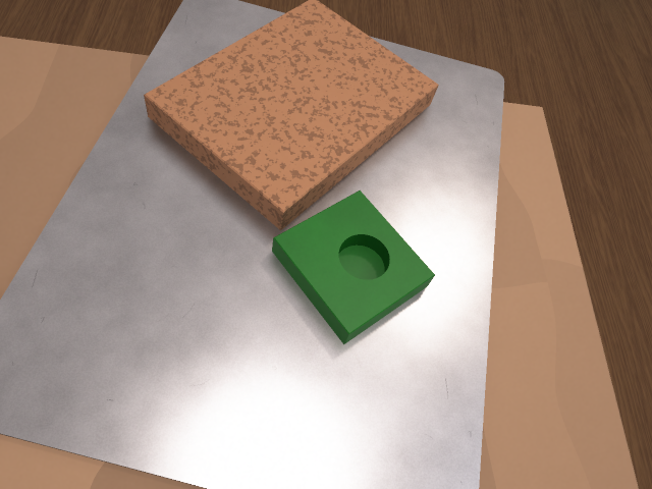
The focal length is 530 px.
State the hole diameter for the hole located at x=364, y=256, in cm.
2.9
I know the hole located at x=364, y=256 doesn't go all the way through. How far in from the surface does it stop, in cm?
1.2
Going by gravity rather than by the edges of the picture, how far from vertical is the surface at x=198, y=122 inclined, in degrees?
90
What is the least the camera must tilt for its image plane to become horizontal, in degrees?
32
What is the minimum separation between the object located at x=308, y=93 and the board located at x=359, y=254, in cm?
0.8
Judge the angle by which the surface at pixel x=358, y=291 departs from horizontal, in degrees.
0
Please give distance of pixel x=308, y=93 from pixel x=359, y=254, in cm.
11.5
